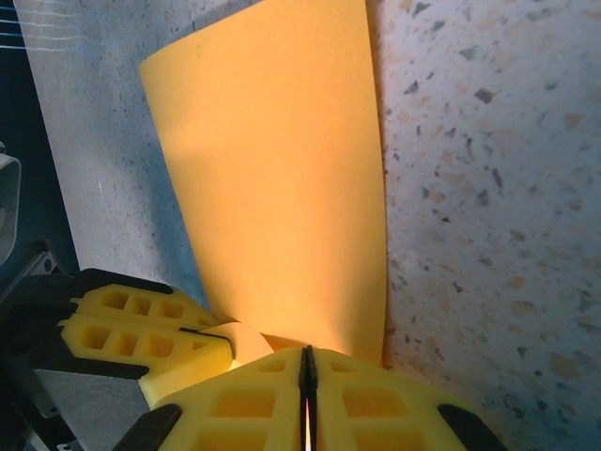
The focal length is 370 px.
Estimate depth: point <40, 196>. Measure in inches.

It's about 23.2 inches away.

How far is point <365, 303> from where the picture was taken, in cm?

It's roughly 9.0 centimeters from the lens.

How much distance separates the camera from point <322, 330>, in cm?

The camera is 10.6 centimeters from point <322, 330>.

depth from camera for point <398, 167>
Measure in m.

The camera is 0.075 meters from point <398, 167>.

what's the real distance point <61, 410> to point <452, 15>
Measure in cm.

It's about 16.3 centimeters.

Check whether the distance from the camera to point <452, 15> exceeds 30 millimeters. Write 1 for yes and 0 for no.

1

